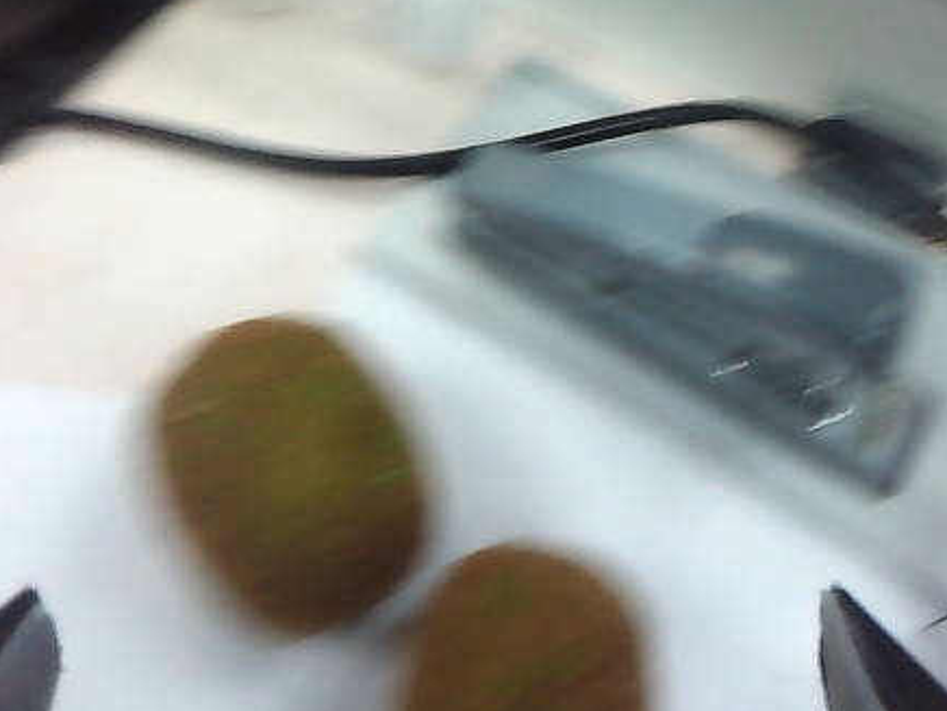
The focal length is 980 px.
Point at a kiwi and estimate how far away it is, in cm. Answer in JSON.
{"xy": [294, 488], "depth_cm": 20.2}
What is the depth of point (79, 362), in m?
0.270
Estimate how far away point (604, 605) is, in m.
0.186
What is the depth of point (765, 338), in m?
0.234
